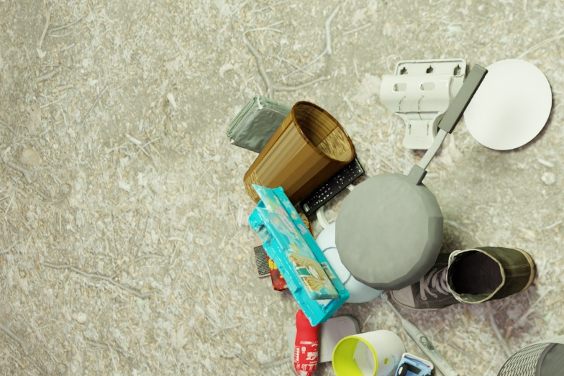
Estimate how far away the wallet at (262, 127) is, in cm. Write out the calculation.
Endpoints: (272, 100), (238, 146)
Physical size ≈ 10.1 cm
Size in the image = √((272 - 238)² + (146 - 100)²) = 57 px
Focal length ≈ 660 px
Distance from the camera = focal length · physical size / size in the image = 660 · 10.1 / 57 = 116.9 cm
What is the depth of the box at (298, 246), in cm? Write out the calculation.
Endpoints: (252, 184), (334, 313)
Physical size ≈ 24.5 cm
Size in the image = √((334 - 252)² + (313 - 184)²) = 153 px
Distance from the camera = focal length · physical size / size in the image = 660 · 24.5 / 153 = 105.7 cm
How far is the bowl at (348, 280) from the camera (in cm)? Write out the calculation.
Endpoints: (320, 232), (369, 302)
Physical size ≈ 14.4 cm
Size in the image = √((369 - 320)² + (302 - 232)²) = 85 px
Distance from the camera = focal length · physical size / size in the image = 660 · 14.4 / 85 = 111.8 cm
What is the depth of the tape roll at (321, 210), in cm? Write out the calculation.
Endpoints: (350, 183), (322, 228)
Physical size ≈ 9.2 cm
Size in the image = √((350 - 322)² + (228 - 183)²) = 53 px
Distance from the camera = focal length · physical size / size in the image = 660 · 9.2 / 53 = 114.6 cm
